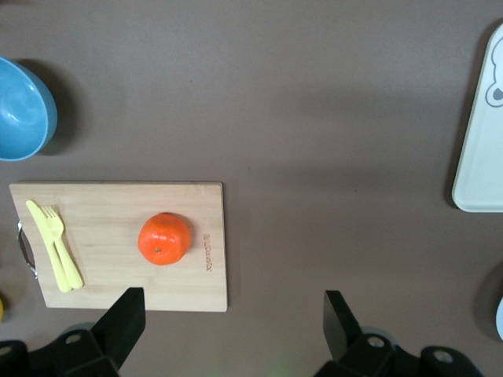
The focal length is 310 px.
Should someone push the orange at x=165, y=235 rightward, as the camera sees it, to bring it within the gripper's reach? yes
Where would the wooden cutting board at x=104, y=215 land, bottom or top, once the image is given a quarter-turn counterclockwise? bottom
